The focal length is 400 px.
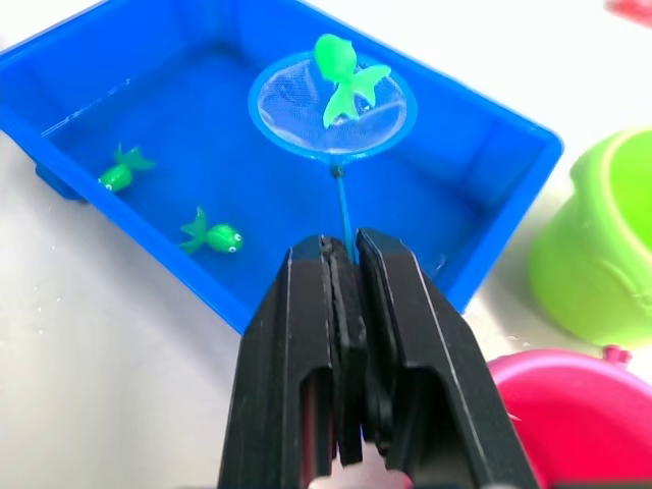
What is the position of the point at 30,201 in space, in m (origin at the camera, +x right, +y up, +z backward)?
(-0.208, 0.028, -0.278)

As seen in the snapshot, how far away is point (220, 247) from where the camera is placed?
239 mm

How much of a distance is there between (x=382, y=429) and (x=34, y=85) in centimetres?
30.1

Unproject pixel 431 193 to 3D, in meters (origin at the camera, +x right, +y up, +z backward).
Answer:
(0.072, 0.033, -0.274)

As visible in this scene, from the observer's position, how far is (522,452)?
0.056m

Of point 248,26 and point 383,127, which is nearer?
point 383,127

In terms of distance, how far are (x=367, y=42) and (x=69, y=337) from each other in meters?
0.256

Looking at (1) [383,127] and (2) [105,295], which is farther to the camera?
(2) [105,295]

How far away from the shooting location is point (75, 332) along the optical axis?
24.1 cm

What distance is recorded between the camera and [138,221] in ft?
0.629

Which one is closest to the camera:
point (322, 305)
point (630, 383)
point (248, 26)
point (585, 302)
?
point (322, 305)

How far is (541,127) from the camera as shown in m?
0.225

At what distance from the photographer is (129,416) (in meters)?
0.220

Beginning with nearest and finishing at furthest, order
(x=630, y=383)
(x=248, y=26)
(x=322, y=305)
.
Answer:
(x=322, y=305) → (x=630, y=383) → (x=248, y=26)

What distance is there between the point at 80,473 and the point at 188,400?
0.061 metres

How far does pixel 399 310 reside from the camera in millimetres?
63

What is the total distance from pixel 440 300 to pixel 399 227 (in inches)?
7.80

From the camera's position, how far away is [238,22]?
0.302 m

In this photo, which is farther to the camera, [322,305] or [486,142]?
[486,142]

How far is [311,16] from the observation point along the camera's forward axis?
0.259 meters

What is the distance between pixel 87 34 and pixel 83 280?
0.529 feet

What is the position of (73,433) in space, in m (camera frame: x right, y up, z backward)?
(-0.137, -0.104, -0.214)

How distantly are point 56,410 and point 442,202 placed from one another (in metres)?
0.264
